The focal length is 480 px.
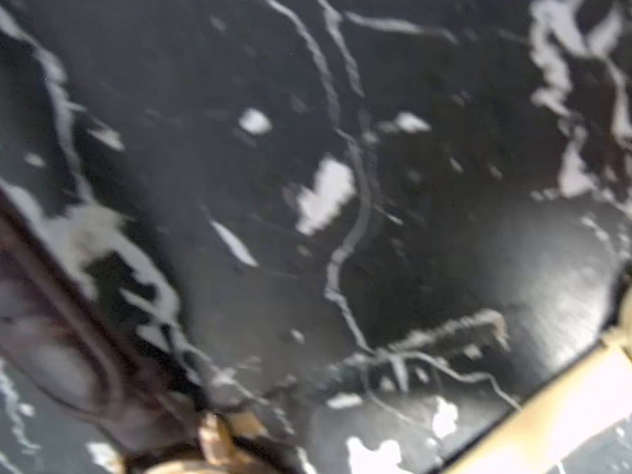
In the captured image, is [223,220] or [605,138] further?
[223,220]

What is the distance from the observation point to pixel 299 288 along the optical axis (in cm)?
9.7

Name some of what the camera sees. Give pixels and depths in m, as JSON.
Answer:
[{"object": "brown watch", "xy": [65, 345], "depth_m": 0.109}, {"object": "counter", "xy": [437, 66], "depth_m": 0.080}, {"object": "cream watch", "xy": [569, 414], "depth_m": 0.090}]

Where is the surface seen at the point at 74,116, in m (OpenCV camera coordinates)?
(-0.039, -0.019, 0.097)

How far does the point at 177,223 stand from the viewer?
0.099 meters

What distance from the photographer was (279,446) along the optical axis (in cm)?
10.8

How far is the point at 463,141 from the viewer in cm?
8.2

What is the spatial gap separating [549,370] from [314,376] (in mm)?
49

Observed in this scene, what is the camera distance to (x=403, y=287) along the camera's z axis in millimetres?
92

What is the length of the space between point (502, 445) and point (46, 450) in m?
0.099

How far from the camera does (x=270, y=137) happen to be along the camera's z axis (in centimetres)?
9.0

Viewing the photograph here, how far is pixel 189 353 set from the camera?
106mm

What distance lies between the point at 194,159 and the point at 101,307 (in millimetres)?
35

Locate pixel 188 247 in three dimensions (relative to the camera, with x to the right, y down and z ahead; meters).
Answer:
(-0.022, 0.002, 0.100)

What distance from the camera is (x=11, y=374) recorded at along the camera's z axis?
0.117 meters

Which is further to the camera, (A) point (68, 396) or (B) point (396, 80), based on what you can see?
(A) point (68, 396)

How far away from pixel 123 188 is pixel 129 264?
0.014m
